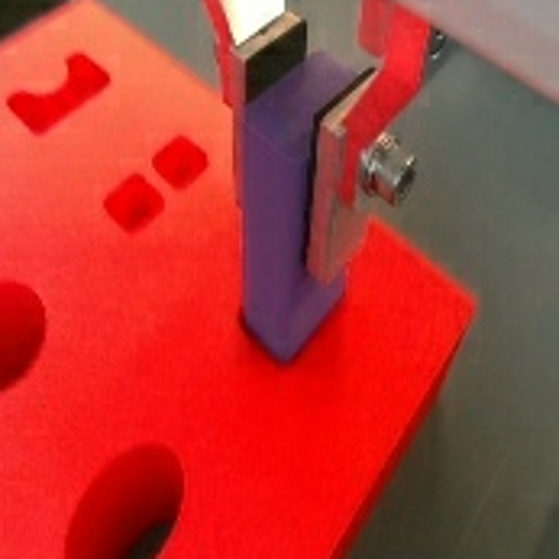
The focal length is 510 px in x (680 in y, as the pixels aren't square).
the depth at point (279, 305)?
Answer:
15.2 centimetres
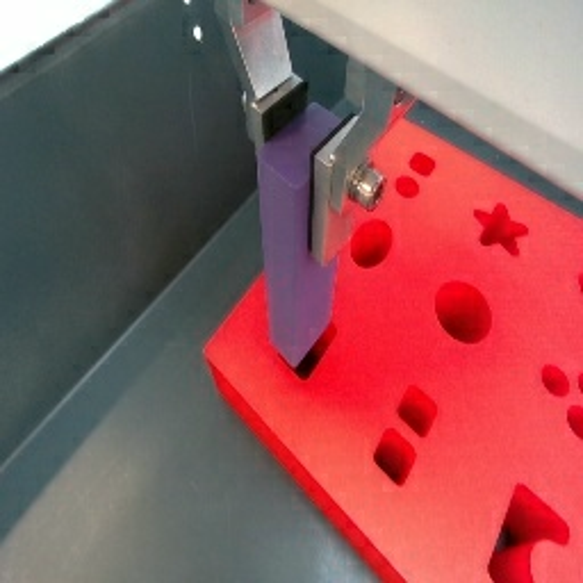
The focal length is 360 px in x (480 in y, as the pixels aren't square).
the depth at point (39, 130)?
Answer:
21.0 centimetres
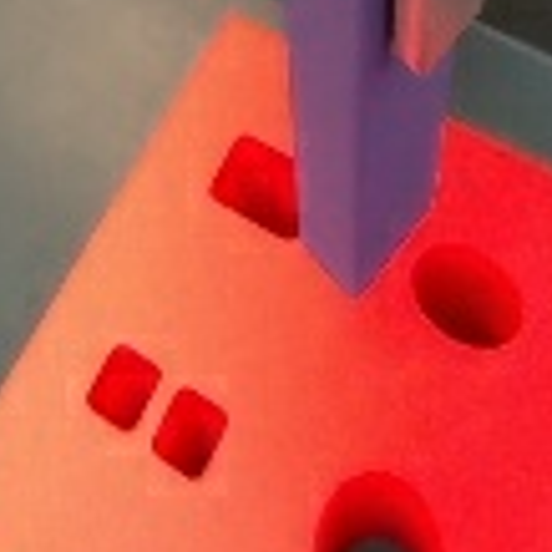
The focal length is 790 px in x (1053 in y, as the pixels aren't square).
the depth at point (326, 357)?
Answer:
25.4 centimetres
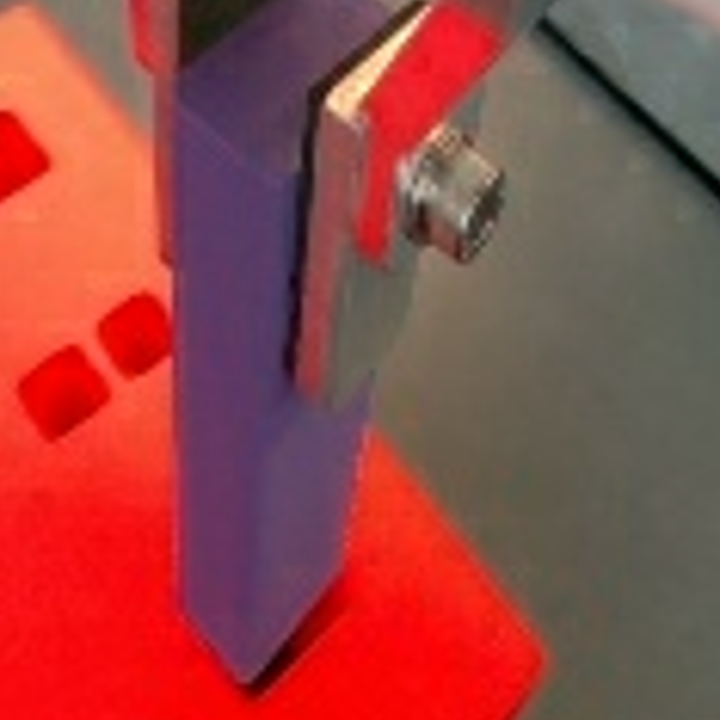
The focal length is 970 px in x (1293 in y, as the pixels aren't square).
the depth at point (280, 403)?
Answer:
14.5 centimetres
